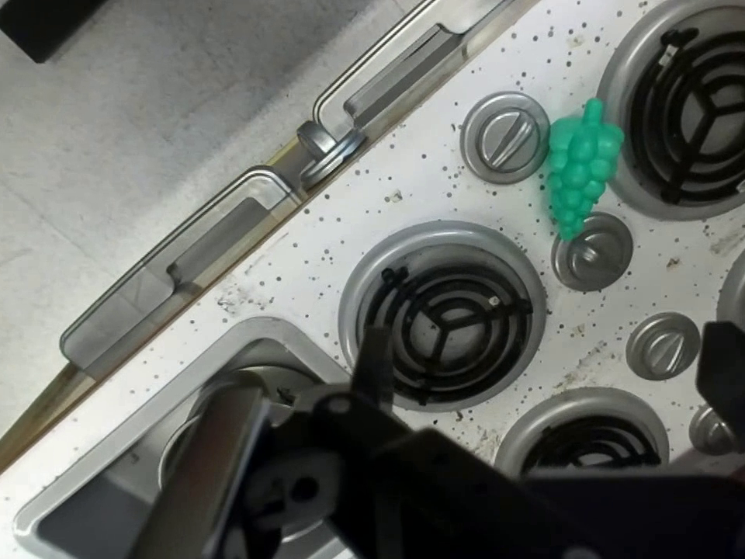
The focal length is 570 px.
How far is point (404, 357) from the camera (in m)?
0.372
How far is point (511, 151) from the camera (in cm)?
33.4
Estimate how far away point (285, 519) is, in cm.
9.9
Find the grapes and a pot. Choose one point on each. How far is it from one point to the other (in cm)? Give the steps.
Grapes: pixel (583, 159), depth ≈ 31.4 cm
Pot: pixel (279, 376), depth ≈ 40.0 cm
Difference in the image plane ≈ 23.6 cm
Depth difference = 40.0 − 31.4 = 8.6 cm
Straight-line distance = √(difference in the image plane² + depth difference²) = √(23.6² + 8.6²) = 25.1 cm
